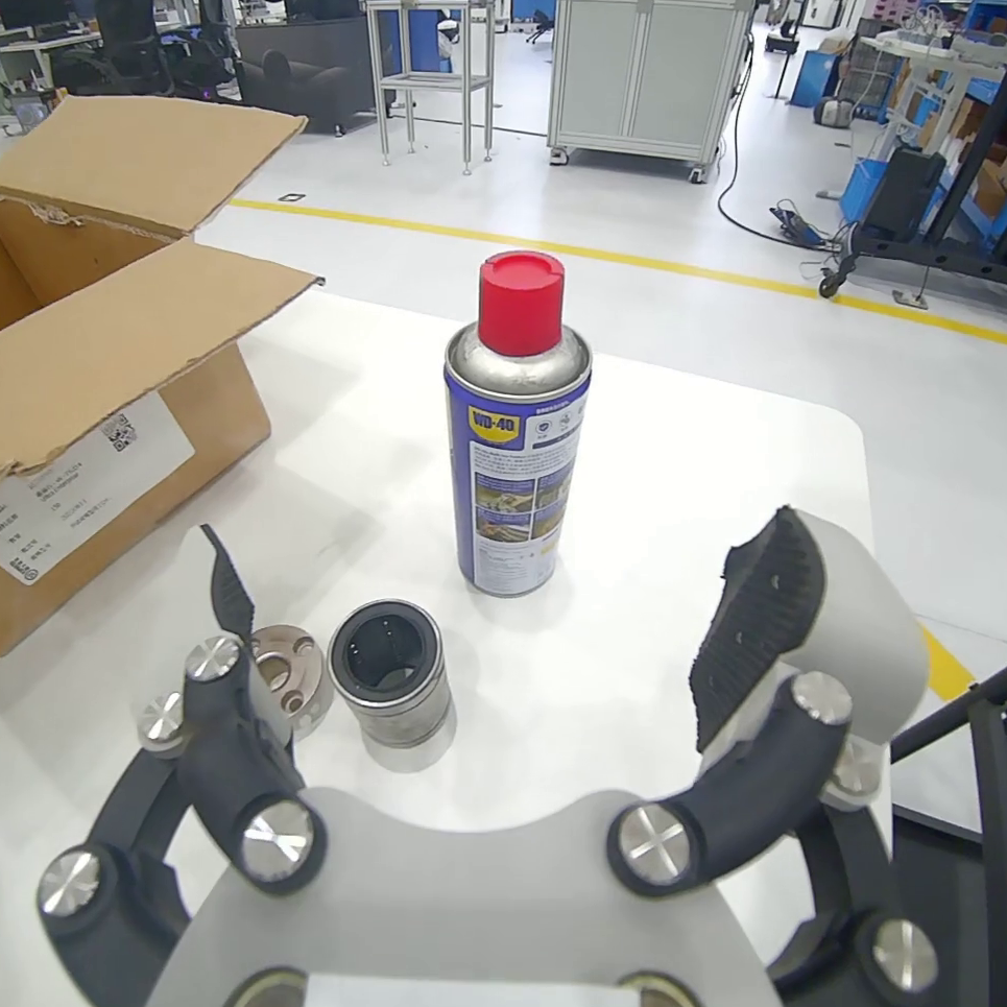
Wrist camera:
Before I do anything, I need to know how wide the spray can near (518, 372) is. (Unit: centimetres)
I'd estimate 5.7 cm.
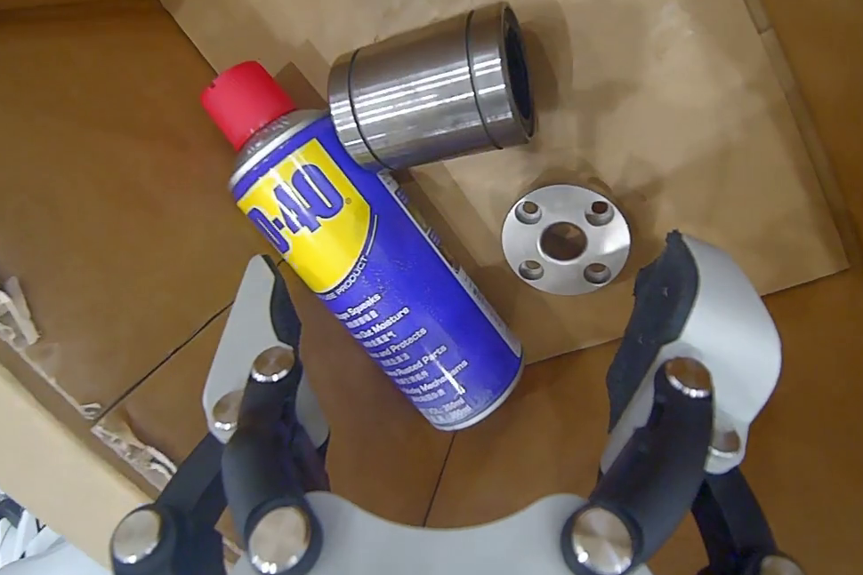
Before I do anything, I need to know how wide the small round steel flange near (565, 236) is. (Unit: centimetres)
I'd estimate 5.5 cm.
